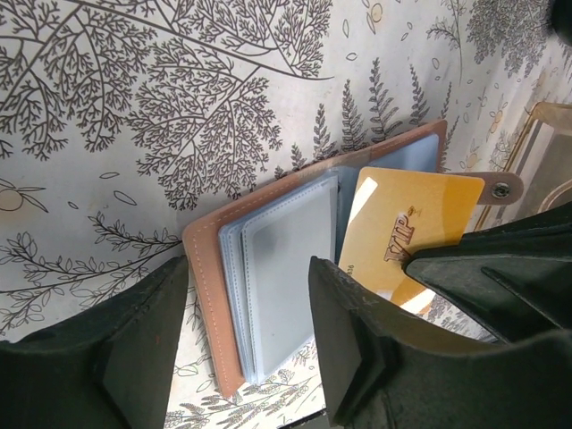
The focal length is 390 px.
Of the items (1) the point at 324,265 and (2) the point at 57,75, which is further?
(1) the point at 324,265

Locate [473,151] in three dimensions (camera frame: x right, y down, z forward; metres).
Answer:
(0.131, -0.044, 0.279)

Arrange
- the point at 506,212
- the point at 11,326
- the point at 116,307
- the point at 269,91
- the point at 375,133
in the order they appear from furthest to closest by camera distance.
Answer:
the point at 506,212 > the point at 375,133 > the point at 269,91 > the point at 11,326 > the point at 116,307

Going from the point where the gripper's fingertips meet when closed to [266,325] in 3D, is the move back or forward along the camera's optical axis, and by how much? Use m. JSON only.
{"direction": "forward", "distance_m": 0.030}

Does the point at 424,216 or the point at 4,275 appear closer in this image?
the point at 4,275

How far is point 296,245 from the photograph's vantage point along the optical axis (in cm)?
17.1

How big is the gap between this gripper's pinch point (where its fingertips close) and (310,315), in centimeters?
6.5

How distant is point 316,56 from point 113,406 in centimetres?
13.9

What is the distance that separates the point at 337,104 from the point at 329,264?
0.257 ft

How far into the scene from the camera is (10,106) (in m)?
0.09

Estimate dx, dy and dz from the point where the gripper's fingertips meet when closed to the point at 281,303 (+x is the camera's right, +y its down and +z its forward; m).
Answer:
(0.012, 0.021, 0.031)

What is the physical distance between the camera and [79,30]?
0.10m

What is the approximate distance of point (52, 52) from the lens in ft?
0.32

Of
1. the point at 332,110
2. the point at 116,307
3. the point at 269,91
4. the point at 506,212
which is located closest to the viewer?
the point at 116,307

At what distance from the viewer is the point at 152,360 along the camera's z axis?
90mm

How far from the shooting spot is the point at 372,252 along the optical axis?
0.19m

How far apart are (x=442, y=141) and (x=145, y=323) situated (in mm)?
197

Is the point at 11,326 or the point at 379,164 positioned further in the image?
the point at 379,164

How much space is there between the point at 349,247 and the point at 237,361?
77 mm

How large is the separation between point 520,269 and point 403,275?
0.170 ft

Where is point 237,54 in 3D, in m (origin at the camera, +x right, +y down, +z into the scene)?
(-0.017, -0.055, 0.132)

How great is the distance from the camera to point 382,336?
73 millimetres

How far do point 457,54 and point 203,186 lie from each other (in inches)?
6.62

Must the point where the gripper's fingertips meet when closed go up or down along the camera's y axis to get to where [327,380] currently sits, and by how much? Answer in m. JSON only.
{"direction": "down", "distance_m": 0.027}

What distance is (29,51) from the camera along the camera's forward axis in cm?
9.3

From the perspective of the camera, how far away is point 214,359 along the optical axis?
172mm

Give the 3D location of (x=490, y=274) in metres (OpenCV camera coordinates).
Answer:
(0.096, 0.029, 0.189)
